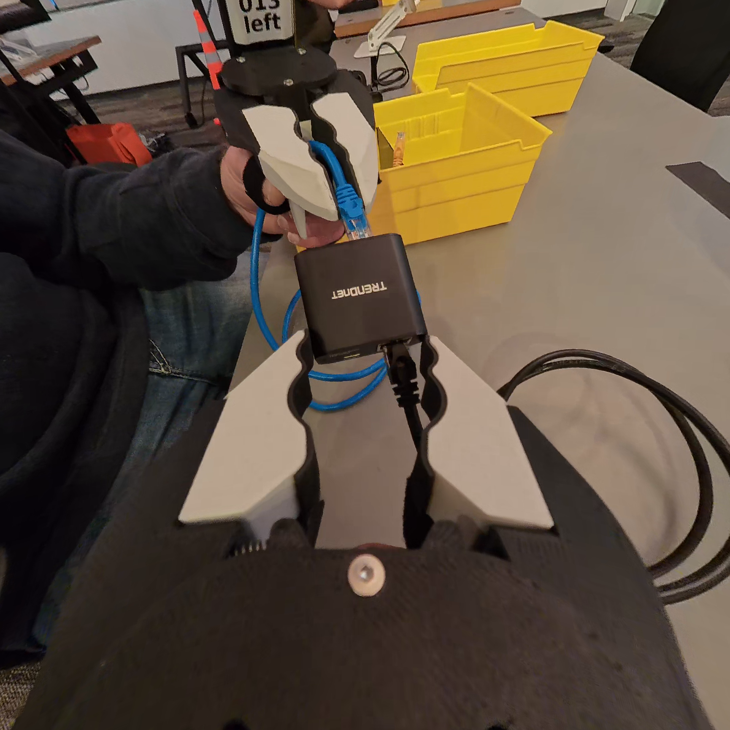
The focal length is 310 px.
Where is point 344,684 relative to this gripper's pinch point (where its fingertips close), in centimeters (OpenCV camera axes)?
(-0.3, 5.6, -11.3)

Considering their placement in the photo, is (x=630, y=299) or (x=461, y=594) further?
(x=630, y=299)

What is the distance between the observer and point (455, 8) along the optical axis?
48.30 inches

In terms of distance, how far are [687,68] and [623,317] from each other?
3.387 feet

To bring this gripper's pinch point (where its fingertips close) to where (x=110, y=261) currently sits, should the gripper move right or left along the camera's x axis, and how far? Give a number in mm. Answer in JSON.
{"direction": "left", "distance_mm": 277}

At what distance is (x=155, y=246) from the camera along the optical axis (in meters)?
0.319

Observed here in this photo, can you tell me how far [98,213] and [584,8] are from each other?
5.656 m

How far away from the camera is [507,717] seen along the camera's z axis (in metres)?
0.037

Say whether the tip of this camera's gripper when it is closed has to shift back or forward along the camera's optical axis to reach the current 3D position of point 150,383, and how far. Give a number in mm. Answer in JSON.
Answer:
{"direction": "forward", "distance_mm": 179}

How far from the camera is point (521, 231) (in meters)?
0.401

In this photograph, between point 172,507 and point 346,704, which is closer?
point 346,704

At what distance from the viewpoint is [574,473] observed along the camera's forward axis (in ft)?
0.235

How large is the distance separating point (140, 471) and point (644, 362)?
476mm

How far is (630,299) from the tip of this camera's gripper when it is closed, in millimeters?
323

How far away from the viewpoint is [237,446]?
7.7cm

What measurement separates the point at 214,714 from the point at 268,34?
0.307 m

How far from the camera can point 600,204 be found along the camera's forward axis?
0.413 metres

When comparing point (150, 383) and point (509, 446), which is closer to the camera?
point (509, 446)

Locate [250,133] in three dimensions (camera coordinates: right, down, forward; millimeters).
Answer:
(-63, -127, 168)

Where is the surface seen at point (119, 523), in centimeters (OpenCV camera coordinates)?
(-4.8, 3.1, 6.0)

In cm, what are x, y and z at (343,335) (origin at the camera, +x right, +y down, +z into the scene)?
(-0.9, -1.3, 13.4)

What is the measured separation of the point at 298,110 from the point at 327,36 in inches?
70.22

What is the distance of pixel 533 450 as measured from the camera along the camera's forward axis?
0.253 feet

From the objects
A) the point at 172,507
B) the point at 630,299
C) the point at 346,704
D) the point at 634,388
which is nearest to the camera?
the point at 346,704

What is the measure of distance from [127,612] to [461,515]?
0.061 meters

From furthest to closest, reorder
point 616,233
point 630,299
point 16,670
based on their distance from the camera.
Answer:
point 16,670 → point 616,233 → point 630,299

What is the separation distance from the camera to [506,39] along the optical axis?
65.9 cm
